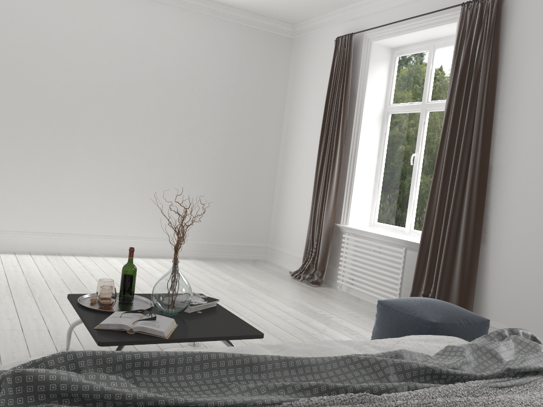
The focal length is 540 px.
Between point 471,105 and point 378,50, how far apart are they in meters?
1.71

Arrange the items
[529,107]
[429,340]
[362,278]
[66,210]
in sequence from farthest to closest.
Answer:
[66,210] → [362,278] → [529,107] → [429,340]

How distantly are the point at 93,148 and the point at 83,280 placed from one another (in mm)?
1737

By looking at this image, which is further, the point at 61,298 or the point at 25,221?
the point at 25,221

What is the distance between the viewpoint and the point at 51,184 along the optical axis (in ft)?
18.5

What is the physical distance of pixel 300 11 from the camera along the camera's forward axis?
6.18 meters

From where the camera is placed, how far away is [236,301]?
460 centimetres

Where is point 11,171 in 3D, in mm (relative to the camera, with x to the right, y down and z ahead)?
(-2648, -330, 5417)

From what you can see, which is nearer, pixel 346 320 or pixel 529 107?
pixel 529 107

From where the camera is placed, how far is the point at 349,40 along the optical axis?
569 cm

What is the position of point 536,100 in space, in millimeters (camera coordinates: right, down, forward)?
(1915, -747, 3911)

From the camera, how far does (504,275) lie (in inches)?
159

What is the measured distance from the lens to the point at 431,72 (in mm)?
5262

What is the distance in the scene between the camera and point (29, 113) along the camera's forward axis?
5450 mm

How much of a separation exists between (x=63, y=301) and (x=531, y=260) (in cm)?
338

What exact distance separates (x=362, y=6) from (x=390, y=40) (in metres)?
0.54

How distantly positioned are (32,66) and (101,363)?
16.2 feet

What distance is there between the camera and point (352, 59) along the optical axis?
19.1 feet

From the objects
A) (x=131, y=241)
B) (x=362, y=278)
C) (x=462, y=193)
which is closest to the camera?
(x=462, y=193)

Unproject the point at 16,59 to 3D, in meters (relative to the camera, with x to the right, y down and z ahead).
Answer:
(-2.56, -1.44, 5.33)

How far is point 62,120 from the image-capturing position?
18.4 ft

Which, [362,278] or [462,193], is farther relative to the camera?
[362,278]

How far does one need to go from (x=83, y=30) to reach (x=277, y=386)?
5228 mm
